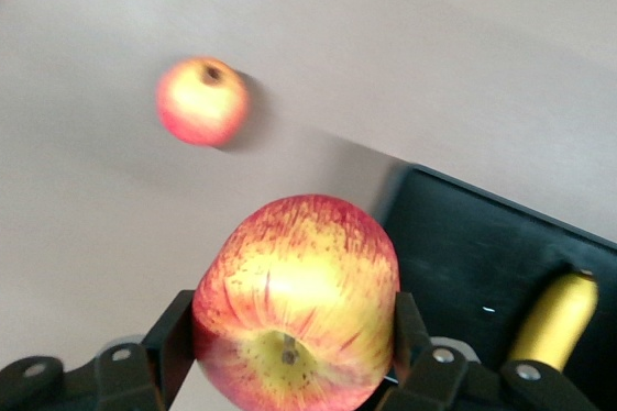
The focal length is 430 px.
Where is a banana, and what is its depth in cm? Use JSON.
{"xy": [555, 322], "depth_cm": 39.2}
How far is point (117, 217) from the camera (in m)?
0.446
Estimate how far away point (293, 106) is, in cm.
41.7
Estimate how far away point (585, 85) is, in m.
0.396
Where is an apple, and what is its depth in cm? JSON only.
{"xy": [294, 297], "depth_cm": 12.0}
